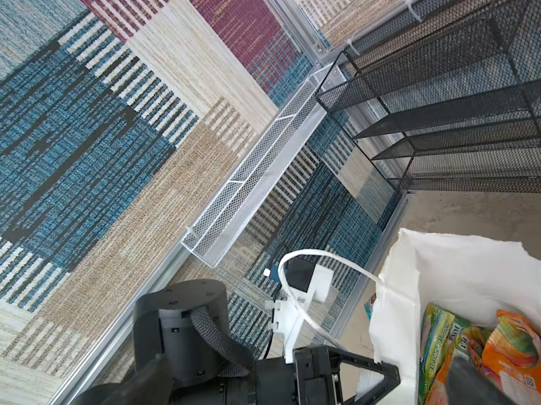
<question>Sharing only one half of the picture, right or left, which half would mostly leave out the pale green packet at 438,338?</question>
<answer>Left</answer>
<question>Which direction, left or right, do you sweep the orange packet at 518,372 to get it farther from the gripper, as the camera sees it?</question>
<answer>Right</answer>
